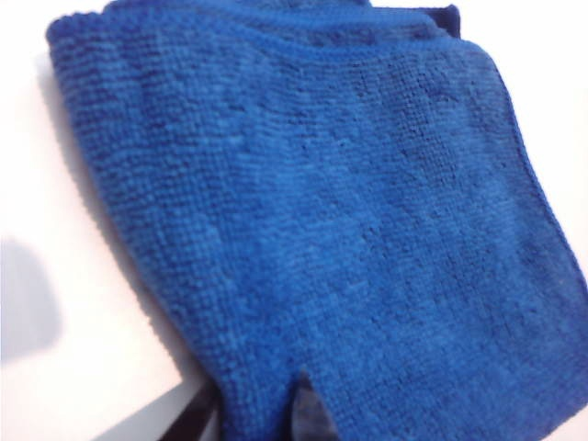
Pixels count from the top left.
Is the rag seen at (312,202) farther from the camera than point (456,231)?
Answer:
No
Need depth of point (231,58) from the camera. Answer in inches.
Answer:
~4.4 inches
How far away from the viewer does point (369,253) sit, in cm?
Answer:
~12.4 centimetres
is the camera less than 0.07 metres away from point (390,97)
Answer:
No
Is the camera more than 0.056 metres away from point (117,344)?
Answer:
Yes
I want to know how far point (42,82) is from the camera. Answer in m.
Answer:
~0.104 metres
